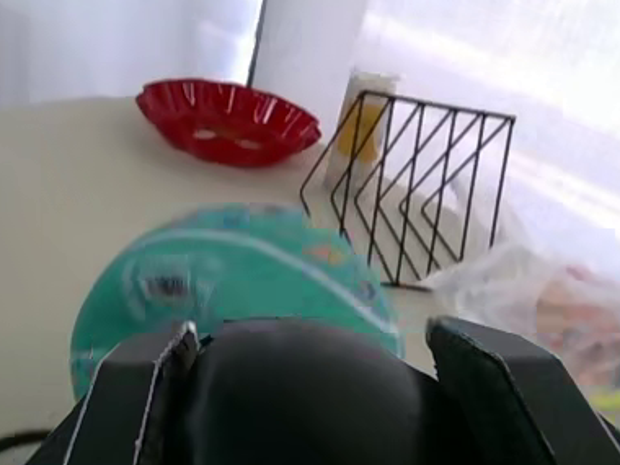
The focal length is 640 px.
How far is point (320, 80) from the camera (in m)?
1.011
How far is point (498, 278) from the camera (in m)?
0.612
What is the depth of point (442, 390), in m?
0.082
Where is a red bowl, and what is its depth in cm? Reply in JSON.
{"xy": [222, 123], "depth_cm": 91.7}
